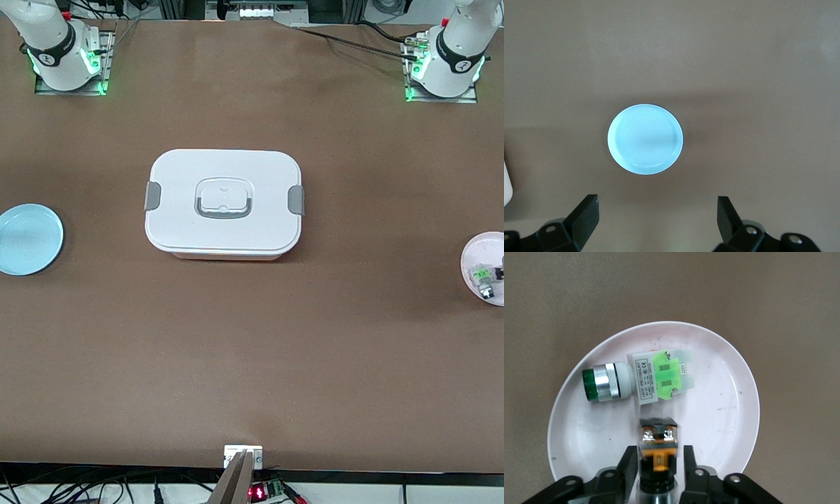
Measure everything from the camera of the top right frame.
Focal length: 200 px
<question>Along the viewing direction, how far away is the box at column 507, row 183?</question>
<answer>About 19.6 inches from the camera.</answer>
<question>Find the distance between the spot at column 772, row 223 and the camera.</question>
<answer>Roughly 24.5 inches from the viewpoint.</answer>
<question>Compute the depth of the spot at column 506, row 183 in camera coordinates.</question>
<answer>The spot at column 506, row 183 sits about 19.4 inches away.</answer>
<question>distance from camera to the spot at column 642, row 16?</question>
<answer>The camera is 17.6 inches from the spot at column 642, row 16.</answer>
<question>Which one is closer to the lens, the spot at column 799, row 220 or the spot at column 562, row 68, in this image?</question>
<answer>The spot at column 562, row 68 is closest.</answer>
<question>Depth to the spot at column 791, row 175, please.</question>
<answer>Depth: 22.9 inches.</answer>
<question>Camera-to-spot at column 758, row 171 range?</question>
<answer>Roughly 22.5 inches from the viewpoint.</answer>
